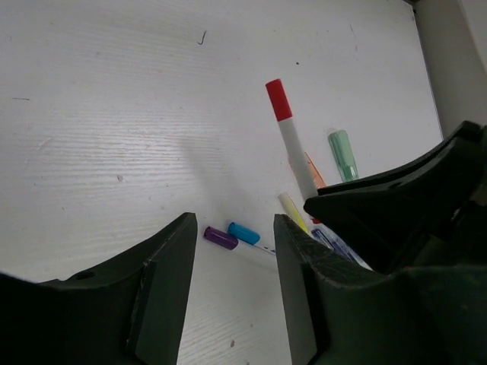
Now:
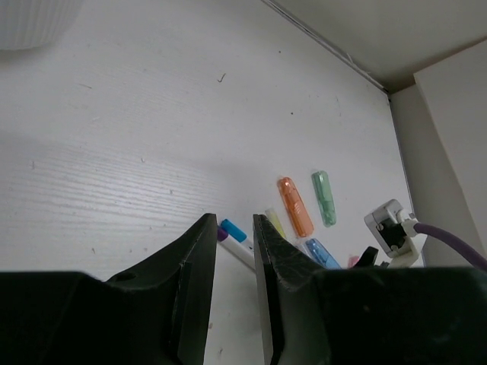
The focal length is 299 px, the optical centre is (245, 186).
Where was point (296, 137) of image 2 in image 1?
[305, 93]
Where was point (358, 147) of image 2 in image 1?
[380, 86]
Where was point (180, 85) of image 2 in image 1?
[150, 63]
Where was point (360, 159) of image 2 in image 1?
[383, 101]
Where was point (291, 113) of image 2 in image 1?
[297, 63]
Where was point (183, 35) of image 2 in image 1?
out of view
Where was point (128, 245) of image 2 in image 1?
hidden
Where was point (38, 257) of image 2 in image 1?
hidden
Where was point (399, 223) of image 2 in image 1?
moved
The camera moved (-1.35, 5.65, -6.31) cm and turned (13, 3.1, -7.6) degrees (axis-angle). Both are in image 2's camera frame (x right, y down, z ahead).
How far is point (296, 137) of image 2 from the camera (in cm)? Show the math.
Same point in image 1: (305, 93)
Lens distortion: small
Corrected for the turn = (305, 93) rotated by (-13, -3.1, 7.6) degrees = (293, 171)
Shift in y = 171 − 137 = 34 px
Pixels from centre = 171 − 186 = -15 px
Depth = (focal length × move down − pixels from centre × move ahead) ÷ shift = (299 × 5.65 − (-15) × (-6.31)) ÷ 34 = (1689.35 − 94.65) ÷ 34 = 1594.7 ÷ 34 = 46.9 cm
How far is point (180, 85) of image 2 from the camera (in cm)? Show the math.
Same point in image 1: (150, 63)
Lens distortion: small
Corrected for the turn = (150, 63) rotated by (-13, -3.1, 7.6) degrees = (151, 124)
Shift in y = 124 − 85 = 39 px
Pixels from centre = 124 − 186 = -62 px
Depth = (focal length × move down − pixels from centre × move ahead) ÷ shift = (299 × 5.65 − (-62) × (-6.31)) ÷ 39 = (1689.35 − 391.22) ÷ 39 = 1298.13 ÷ 39 = 33.3 cm
